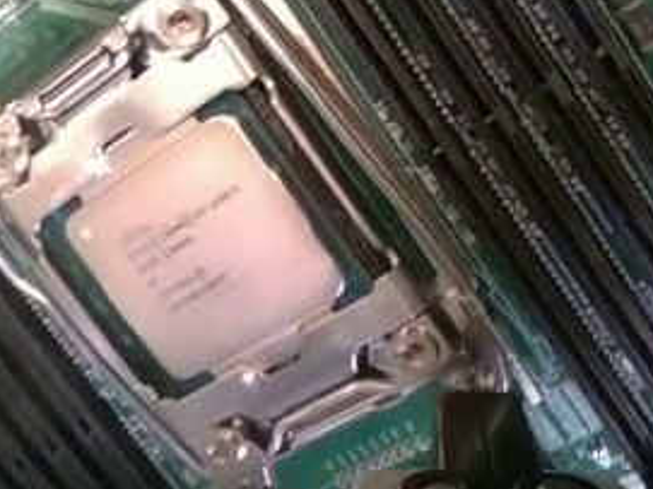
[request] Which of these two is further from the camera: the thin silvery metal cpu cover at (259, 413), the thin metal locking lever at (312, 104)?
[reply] It would be the thin silvery metal cpu cover.
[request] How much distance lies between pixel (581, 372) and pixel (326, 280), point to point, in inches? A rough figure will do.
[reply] I get 2 in.
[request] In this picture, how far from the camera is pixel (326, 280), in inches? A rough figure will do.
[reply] Around 7 in.
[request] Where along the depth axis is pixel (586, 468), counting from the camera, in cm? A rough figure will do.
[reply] The camera is 17 cm from pixel (586, 468).
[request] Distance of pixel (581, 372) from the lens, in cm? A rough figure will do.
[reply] Pixel (581, 372) sits about 16 cm away.
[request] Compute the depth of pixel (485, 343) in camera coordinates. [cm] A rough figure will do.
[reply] It's 17 cm away.
